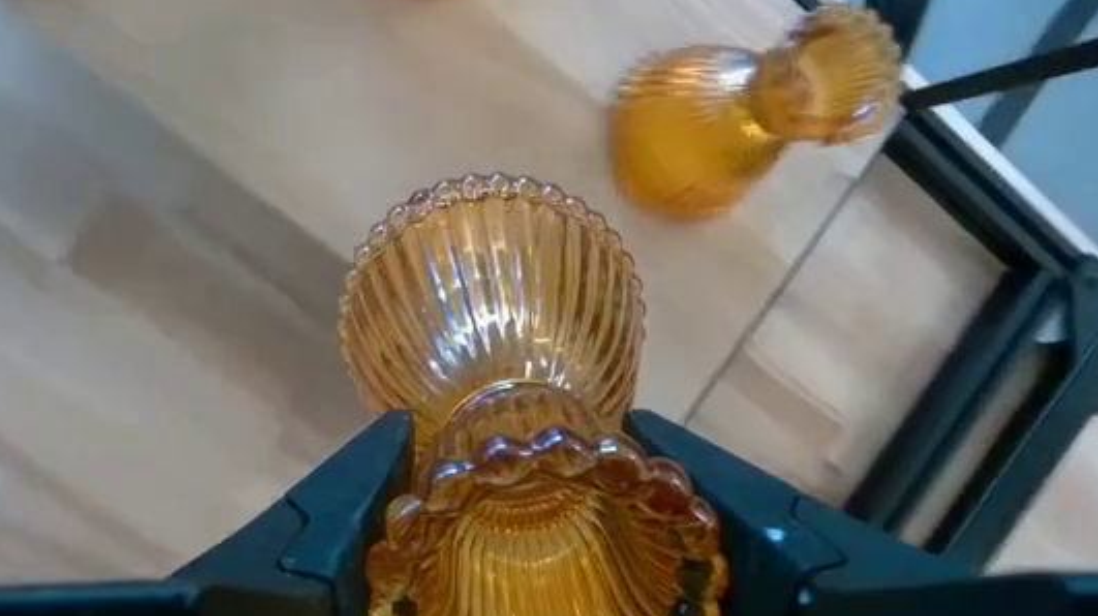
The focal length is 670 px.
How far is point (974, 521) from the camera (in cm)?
35.0
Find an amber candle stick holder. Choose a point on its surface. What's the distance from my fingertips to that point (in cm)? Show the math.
Where the fingertips would meet: at (528, 437), depth ~ 10.9 cm
Amber candle stick holder: at (716, 104), depth ~ 22.7 cm
Forward = object depth - fingertip depth = 22.7 - 10.9 = 11.8 cm
Right of the fingertips ~ 7.6 cm
Down from the fingertips ~ -9.3 cm
Straight-line distance = sqrt(forward**2 + right**2 + down**2) = sqrt(11.8**2 + 7.6**2 + (-9.3)**2) = 16.8 cm
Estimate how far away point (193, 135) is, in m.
0.241
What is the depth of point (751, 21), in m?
0.272
